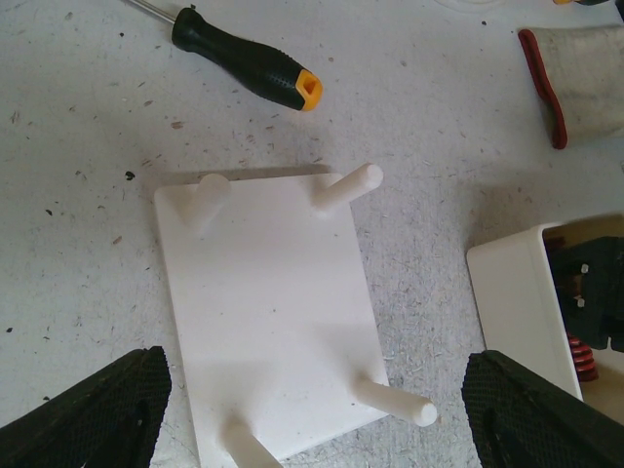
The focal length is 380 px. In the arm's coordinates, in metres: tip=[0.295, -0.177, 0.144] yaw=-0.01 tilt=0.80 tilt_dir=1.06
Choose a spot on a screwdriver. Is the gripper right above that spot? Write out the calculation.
Screwdriver: at (263, 68)
Spot straight below the gripper: (222, 349)
Error right in the image ≈ 0.013 m
Error up in the image ≈ 0.166 m
Image right, in the arm's axes = (cos(yaw), sin(yaw)) = (cos(-0.01), sin(-0.01)) = (1.000, -0.010)
Image up, in the arm's axes = (-sin(yaw), cos(yaw)) = (0.010, 1.000)
Move = error right · image right + error up · image up = 0.013 · (1.000, -0.010) + 0.166 · (0.010, 1.000) = (0.015, 0.166) m
Target = tip + move = (0.295, -0.177) + (0.015, 0.166) = (0.310, -0.011) m
Length of the move = √(0.015² + 0.166²) = 0.167 m
Lined up (within 0.02 m)? 0.167 ≥ 0.02, so no
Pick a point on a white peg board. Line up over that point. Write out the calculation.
White peg board: at (274, 311)
Spot straight below the gripper: (222, 349)
Error right in the image ≈ 0.029 m
Error up in the image ≈ 0.020 m
Image right, in the arm's axes = (cos(yaw), sin(yaw)) = (cos(-0.01), sin(-0.01)) = (1.000, -0.010)
Image up, in the arm's axes = (-sin(yaw), cos(yaw)) = (0.010, 1.000)
Move = error right · image right + error up · image up = 0.029 · (1.000, -0.010) + 0.020 · (0.010, 1.000) = (0.029, 0.020) m
Target = tip + move = (0.295, -0.177) + (0.029, 0.020) = (0.324, -0.157) m
Length of the move = √(0.029² + 0.020²) = 0.035 m
Lined up already (within 0.02 m)? 0.035 ≥ 0.02, so no
